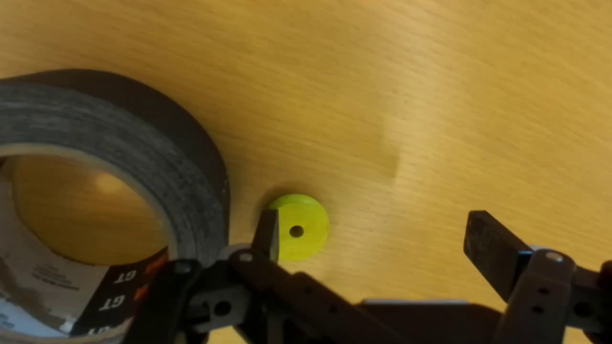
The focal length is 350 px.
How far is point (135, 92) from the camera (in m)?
0.137
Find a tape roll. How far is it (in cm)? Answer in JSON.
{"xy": [81, 115], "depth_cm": 10.9}
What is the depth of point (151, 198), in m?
0.122
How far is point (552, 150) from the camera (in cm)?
20.3
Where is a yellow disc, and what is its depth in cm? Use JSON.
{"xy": [302, 214], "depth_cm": 18.0}
